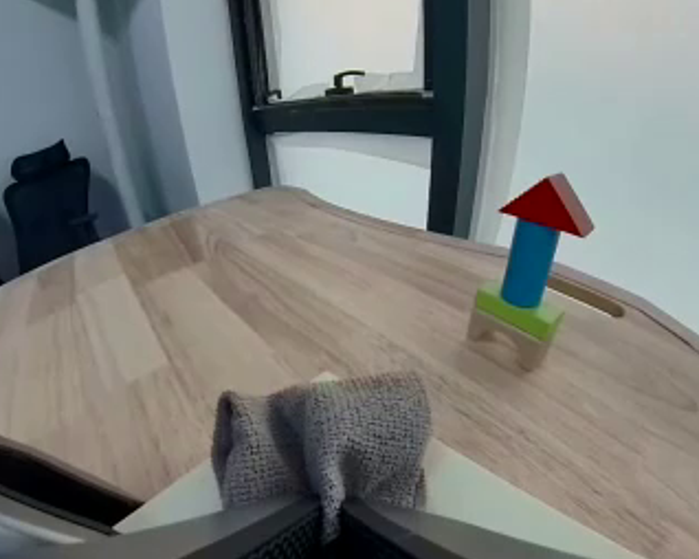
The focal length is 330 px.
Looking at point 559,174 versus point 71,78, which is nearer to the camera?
point 559,174

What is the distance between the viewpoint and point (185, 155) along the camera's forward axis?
1.197 meters

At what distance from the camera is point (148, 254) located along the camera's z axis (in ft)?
1.586

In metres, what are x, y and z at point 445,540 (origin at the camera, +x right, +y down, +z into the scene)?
(0.025, 0.064, 0.066)

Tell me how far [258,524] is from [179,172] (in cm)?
154.6

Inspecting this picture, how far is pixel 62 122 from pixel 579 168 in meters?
2.170

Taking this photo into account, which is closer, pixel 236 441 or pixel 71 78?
pixel 236 441

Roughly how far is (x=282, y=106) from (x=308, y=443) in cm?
124.3

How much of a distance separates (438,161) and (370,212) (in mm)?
342

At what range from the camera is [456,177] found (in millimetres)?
697

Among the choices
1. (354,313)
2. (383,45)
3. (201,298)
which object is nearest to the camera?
(354,313)

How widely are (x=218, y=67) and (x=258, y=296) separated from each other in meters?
1.203

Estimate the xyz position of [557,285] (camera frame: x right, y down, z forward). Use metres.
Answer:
(0.233, 0.000, 0.342)

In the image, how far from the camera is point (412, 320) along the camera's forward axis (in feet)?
0.960

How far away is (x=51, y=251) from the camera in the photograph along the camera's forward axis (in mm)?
1344

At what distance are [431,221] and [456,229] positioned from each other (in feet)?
0.200

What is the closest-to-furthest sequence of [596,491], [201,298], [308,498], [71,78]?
[308,498], [596,491], [201,298], [71,78]

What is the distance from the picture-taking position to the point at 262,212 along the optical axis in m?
0.611

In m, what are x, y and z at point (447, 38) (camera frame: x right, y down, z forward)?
(0.191, -0.479, 0.591)

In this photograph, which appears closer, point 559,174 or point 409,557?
point 409,557

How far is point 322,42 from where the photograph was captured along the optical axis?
3.223ft

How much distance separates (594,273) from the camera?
0.622m

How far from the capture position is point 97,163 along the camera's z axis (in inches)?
60.78
